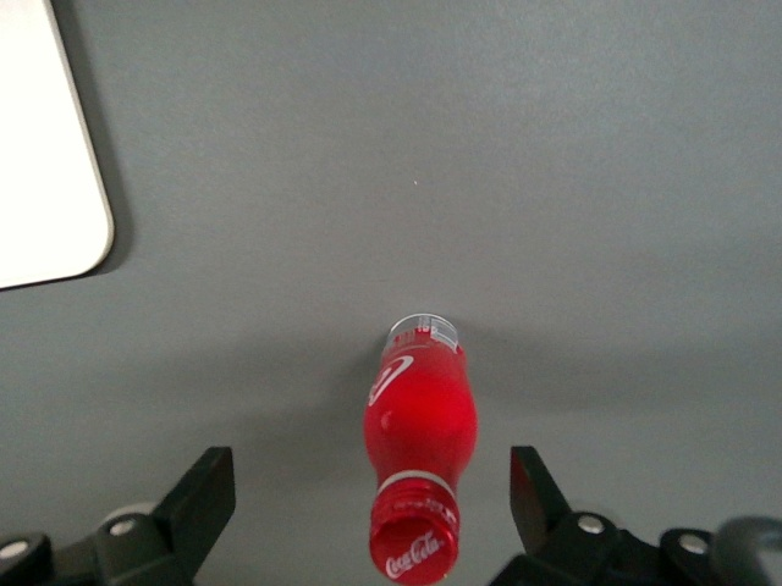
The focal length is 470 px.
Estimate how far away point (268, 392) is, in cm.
32.0
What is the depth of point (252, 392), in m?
0.320
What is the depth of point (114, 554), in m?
0.090
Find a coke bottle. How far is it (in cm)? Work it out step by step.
Location: (419, 415)
Edge pixels: (367, 449), (473, 449)
Size in the image = 473 - 367 = 106 px
Real size ≈ 4.3 cm
Depth = focal length × real size / size in the image = 470 × 4.3 / 106 = 19.1 cm
